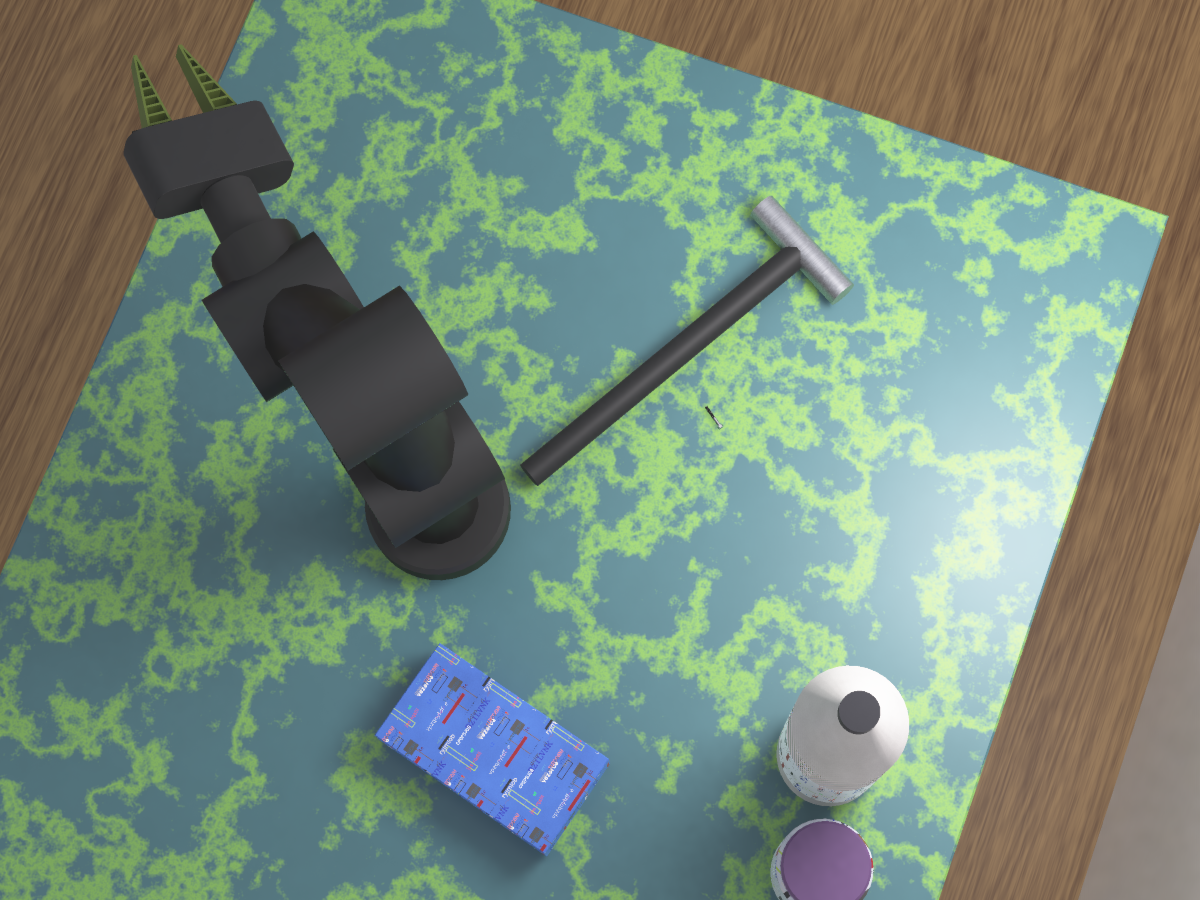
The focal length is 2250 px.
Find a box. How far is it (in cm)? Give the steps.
Position in the image: (493, 749)
Edges: (407, 689), (579, 808)
Span in pixels = sqrt((579 - 407)^2 + (808 - 689)^2) = 209 px
True span: about 17.6 cm
Distance = focal length * true span / span in pixels = 2250 * 17.6 / 209 = 189.5 cm
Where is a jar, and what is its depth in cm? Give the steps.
Position in the image: (822, 863)
Edges: (772, 859), (871, 859)
Span in pixels = 871 - 772 = 99 px
True span: about 8.0 cm
Distance = focal length * true span / span in pixels = 2250 * 8.0 / 99 = 181.8 cm
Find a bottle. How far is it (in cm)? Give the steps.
Position in the image: (842, 735)
Edges: (800, 695), (880, 775)
Span in pixels = sqrt((880 - 800)^2 + (775 - 695)^2) = 113 px
True span: about 8.4 cm
Distance = focal length * true span / span in pixels = 2250 * 8.4 / 113 = 167.3 cm
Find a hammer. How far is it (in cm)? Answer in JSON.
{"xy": [699, 334], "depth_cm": 198.6}
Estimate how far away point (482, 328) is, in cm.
201.9
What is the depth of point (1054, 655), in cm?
279.2
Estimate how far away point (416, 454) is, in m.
1.697
